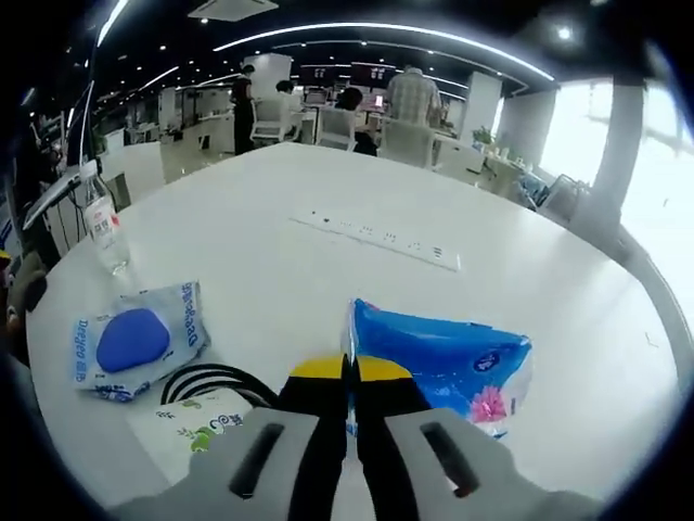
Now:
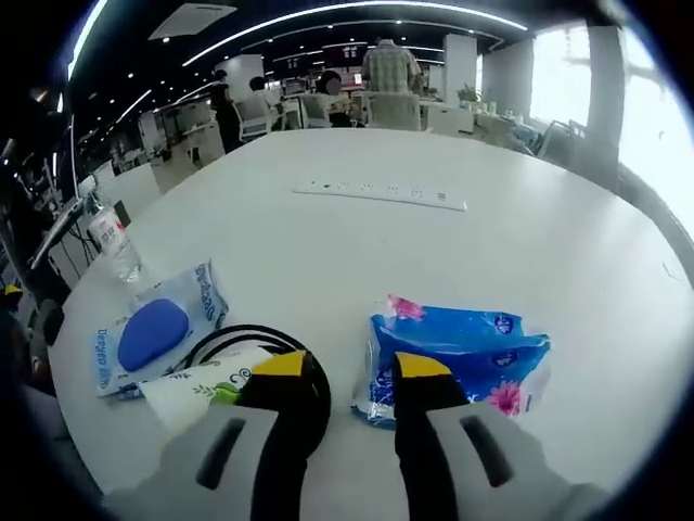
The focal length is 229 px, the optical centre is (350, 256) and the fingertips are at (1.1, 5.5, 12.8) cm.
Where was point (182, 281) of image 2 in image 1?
[168, 295]
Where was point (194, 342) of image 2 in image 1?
[174, 364]
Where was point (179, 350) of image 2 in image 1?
[158, 365]
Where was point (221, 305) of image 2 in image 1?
[204, 336]
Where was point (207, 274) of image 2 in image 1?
[193, 297]
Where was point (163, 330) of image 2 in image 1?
[144, 342]
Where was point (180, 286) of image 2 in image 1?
[165, 299]
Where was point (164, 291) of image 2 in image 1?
[148, 300]
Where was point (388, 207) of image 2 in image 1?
[383, 256]
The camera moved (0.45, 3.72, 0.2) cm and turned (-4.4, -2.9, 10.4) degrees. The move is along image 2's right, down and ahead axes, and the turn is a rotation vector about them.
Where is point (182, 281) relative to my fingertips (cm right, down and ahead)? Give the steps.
In image 1: (168, 295)
Lens distortion: too large to triangulate
Depth ≈ 22.0 cm
Right of the camera ≈ -20.1 cm
Down from the camera ≈ 3.0 cm
From the fingertips = (right, down, depth) − fingertips = (-20.1, 3.0, 22.0) − (1.1, 5.5, 12.8) = (-21.2, -2.5, 9.2) cm
Would the fingertips close on that exact spot? no
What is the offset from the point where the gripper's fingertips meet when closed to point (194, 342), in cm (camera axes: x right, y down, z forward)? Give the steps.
In image 1: (174, 364)
Lens distortion: too large to triangulate
Depth ≈ 16.2 cm
Right of the camera ≈ -14.2 cm
Down from the camera ≈ 7.8 cm
From the fingertips = (right, down, depth) − fingertips = (-14.2, 7.8, 16.2) − (1.1, 5.5, 12.8) = (-15.3, 2.3, 3.4) cm
Would the fingertips close on that exact spot? no
